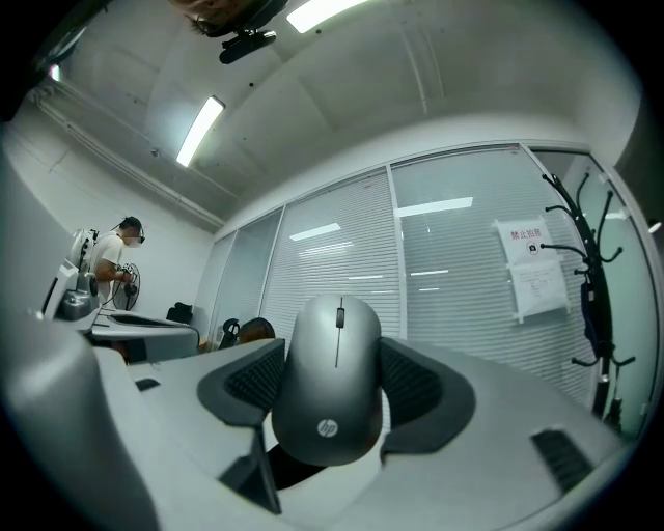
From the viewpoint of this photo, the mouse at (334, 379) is 7.0 cm away.
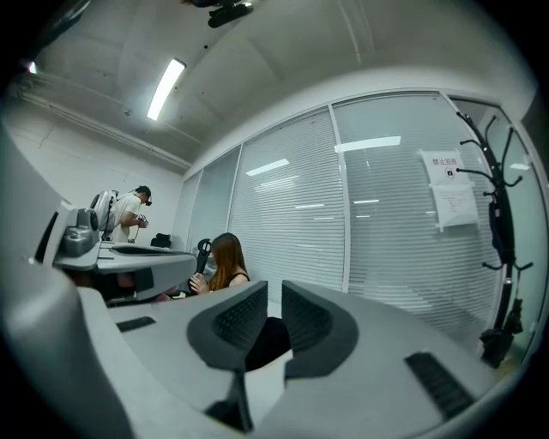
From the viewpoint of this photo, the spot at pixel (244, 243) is 110.7 cm away.
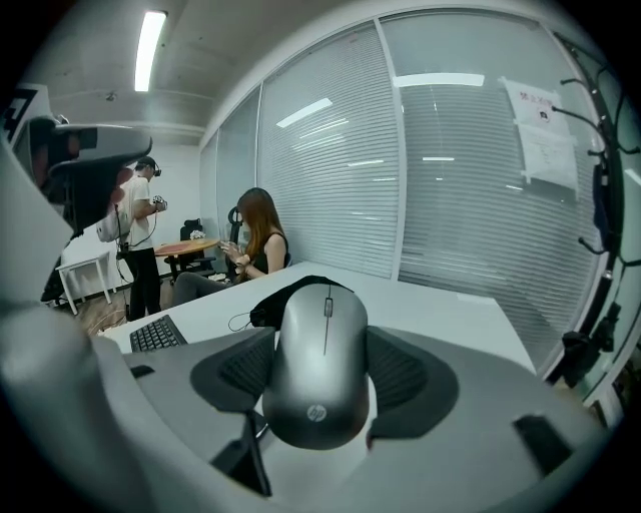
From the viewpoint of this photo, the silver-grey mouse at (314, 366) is 7.0 cm away.
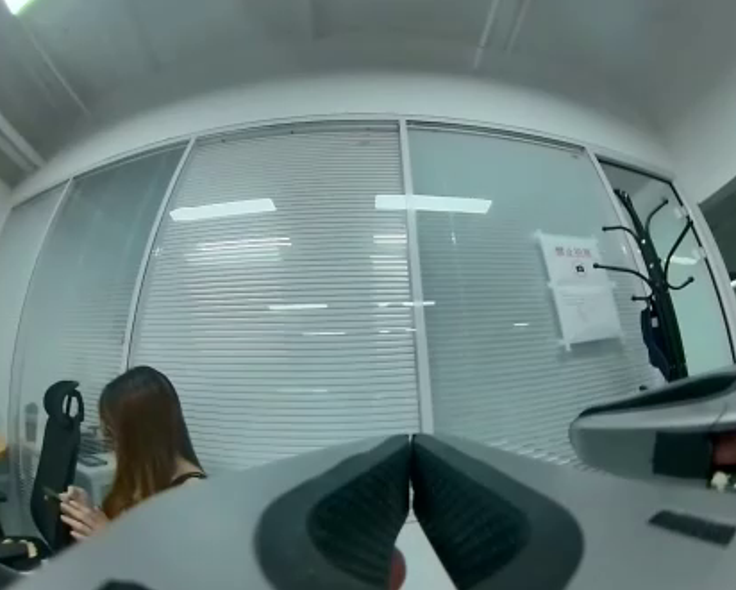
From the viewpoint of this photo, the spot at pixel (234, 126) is 119.7 cm away.
